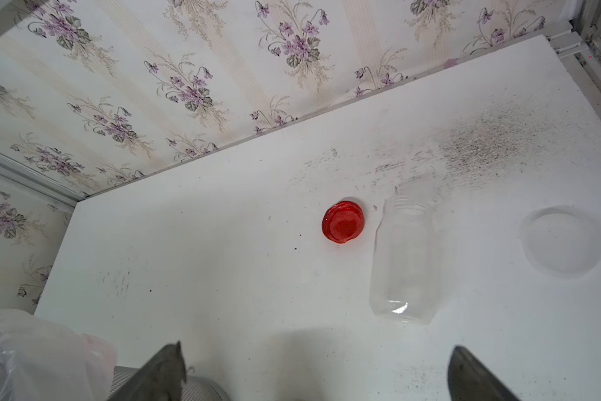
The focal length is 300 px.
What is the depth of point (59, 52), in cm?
51.8
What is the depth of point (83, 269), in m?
0.682
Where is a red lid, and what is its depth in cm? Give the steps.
Pixel: (343, 224)
Endpoints: (322, 232), (362, 212)
Apparent span = sqrt((362 - 322)^2 + (232 - 212)^2) = 45 px
True span ≈ 6.6 cm
Distance from the camera = focal length * true span / apparent span = 300 * 6.6 / 45 = 44.0 cm
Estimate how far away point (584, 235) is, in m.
0.328
